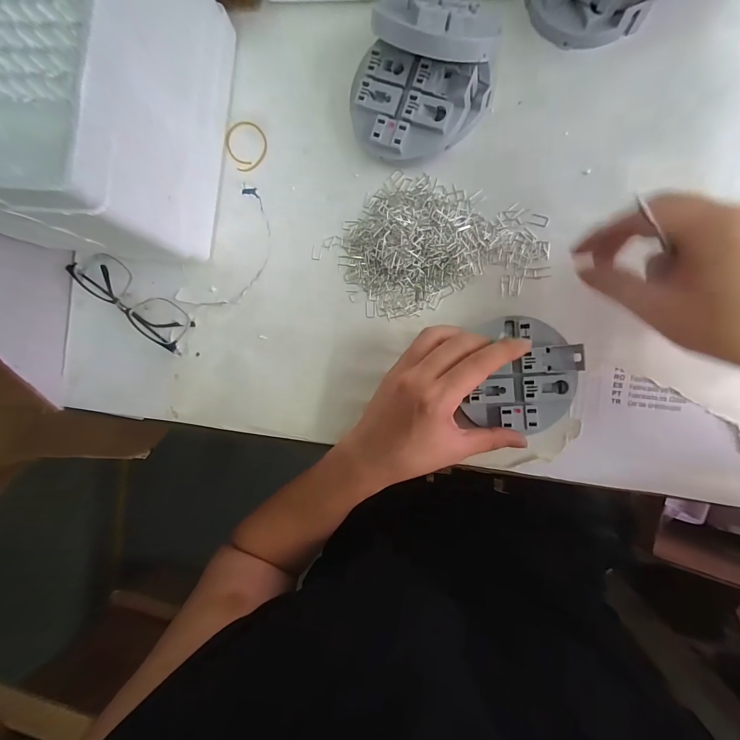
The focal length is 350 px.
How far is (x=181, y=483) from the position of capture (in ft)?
4.578

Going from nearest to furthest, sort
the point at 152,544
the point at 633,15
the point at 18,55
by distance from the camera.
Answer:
the point at 18,55
the point at 633,15
the point at 152,544

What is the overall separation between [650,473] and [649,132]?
291 mm

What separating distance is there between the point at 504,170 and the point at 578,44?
117mm

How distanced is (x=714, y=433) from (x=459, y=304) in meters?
0.235

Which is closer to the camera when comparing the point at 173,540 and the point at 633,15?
the point at 633,15

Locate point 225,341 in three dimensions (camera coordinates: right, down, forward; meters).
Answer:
(-0.147, -0.029, 0.351)

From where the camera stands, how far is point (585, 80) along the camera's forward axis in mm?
300

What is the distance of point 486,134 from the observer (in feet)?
1.040

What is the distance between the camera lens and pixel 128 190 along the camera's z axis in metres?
0.238

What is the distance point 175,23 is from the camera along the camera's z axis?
0.872ft

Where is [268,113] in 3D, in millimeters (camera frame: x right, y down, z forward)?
(-102, -258, 348)

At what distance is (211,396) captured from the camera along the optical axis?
35.1cm

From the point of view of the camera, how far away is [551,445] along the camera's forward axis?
12.09 inches

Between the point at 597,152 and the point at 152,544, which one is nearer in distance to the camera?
the point at 597,152

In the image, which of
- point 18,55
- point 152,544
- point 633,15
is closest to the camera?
point 18,55

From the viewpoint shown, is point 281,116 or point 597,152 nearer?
point 597,152

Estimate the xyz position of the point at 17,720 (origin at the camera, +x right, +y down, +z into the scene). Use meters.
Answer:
(-0.658, 0.654, 0.644)

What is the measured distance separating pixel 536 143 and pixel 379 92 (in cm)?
14.6

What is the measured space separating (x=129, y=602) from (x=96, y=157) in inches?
51.06

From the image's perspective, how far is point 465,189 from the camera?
0.320 m

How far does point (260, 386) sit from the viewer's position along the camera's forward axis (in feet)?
1.129

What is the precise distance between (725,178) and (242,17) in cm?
47.2
